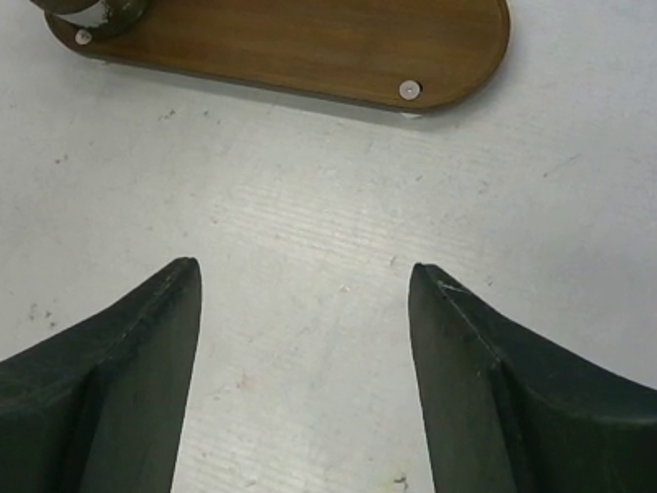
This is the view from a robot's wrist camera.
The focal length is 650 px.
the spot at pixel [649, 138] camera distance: 35.6 cm
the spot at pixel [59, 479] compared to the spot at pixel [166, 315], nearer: The spot at pixel [59, 479]
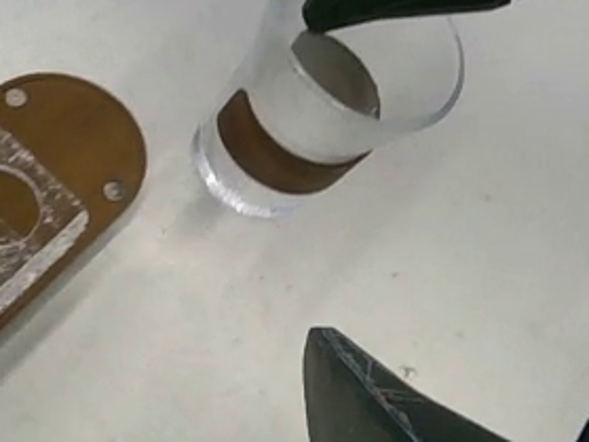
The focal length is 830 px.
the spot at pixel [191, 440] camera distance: 43.1 cm
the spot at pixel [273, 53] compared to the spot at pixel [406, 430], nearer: The spot at pixel [406, 430]
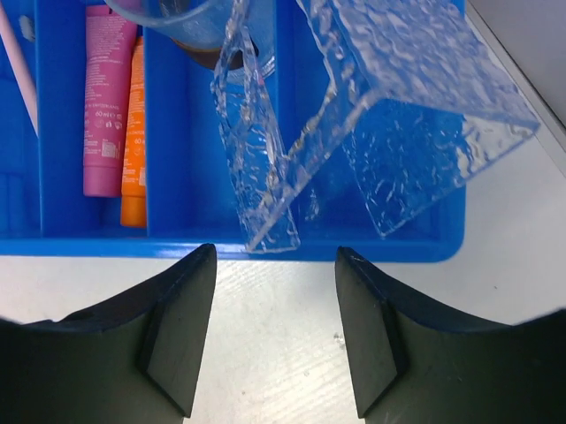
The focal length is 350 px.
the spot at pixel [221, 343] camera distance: 27.2 cm
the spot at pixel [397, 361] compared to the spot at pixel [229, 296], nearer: The spot at pixel [397, 361]
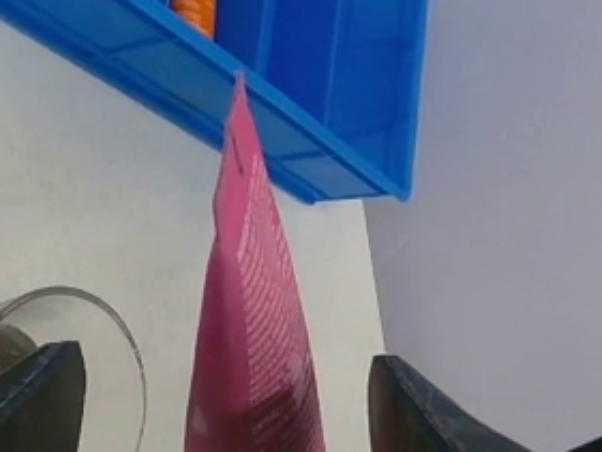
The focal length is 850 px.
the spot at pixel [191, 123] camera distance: 53.8 cm
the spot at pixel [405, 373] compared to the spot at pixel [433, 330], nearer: The spot at pixel [405, 373]
